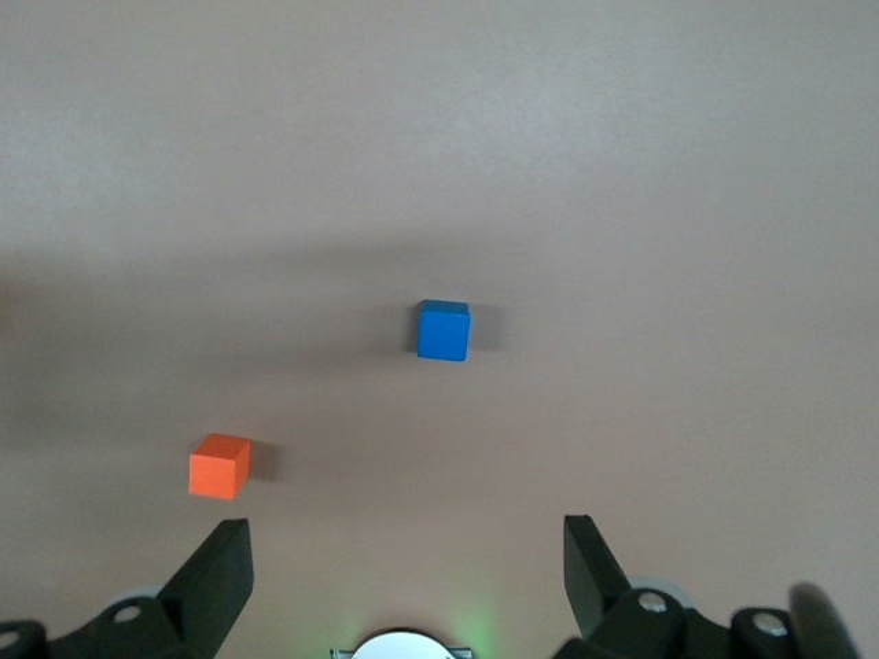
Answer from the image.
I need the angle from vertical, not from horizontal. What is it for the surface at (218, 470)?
85 degrees.

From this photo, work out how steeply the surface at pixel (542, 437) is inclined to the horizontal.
0 degrees.

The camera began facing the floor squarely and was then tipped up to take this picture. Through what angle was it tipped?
16 degrees.

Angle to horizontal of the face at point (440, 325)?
5 degrees.

